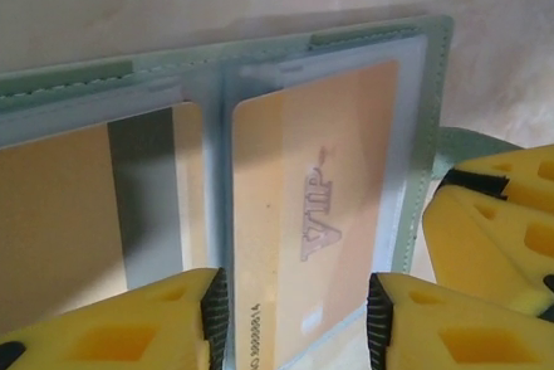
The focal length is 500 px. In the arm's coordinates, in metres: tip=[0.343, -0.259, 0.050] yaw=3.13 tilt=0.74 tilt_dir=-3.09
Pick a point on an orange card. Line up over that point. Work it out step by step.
Orange card: at (314, 210)
Where the gripper would land: (220, 231)
Gap right in the picture ≈ 0.028 m
Gap up in the picture ≈ -0.007 m (measured in the arm's xy plane; from this camera angle, the point appears above the landing spot)
Picture right, in the arm's axes = (cos(yaw), sin(yaw)) = (cos(3.13), sin(3.13)) = (-1.000, 0.012)
Picture up, in the arm's axes = (-sin(yaw), cos(yaw)) = (-0.012, -1.000)
Move = gap right * picture right + gap up * picture up = 0.028 * (-1.000, 0.012) + (-0.007) * (-0.012, -1.000) = (-0.028, 0.007) m
Goal = tip + move = (0.343, -0.259) + (-0.028, 0.007) = (0.315, -0.252) m
Length of the move = sqrt((-0.028)^2 + 0.007^2) = 0.029 m
Lined up already (within 0.02 m)? 0.029 >= 0.02, so no
